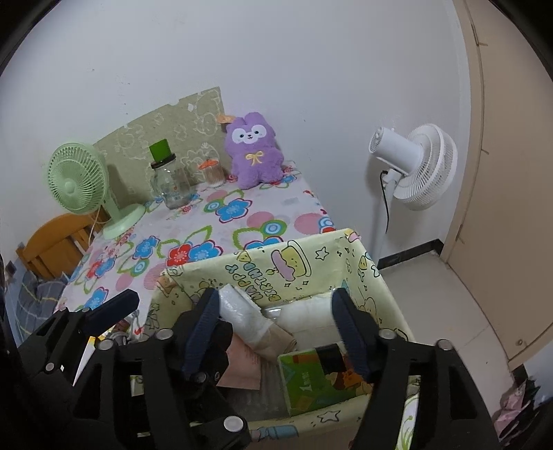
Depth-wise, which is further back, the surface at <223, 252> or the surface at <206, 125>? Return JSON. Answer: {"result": "surface at <206, 125>"}
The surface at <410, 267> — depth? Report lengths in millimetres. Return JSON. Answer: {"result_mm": 1076}
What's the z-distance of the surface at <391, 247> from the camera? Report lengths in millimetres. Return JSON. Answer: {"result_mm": 1020}
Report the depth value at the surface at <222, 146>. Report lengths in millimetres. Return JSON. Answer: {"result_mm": 597}
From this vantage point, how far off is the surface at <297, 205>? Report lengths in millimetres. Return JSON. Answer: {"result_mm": 425}
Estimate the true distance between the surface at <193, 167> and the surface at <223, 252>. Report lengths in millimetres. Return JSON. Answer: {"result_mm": 399}
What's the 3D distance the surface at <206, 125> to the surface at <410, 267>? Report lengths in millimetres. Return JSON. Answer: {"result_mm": 1244}
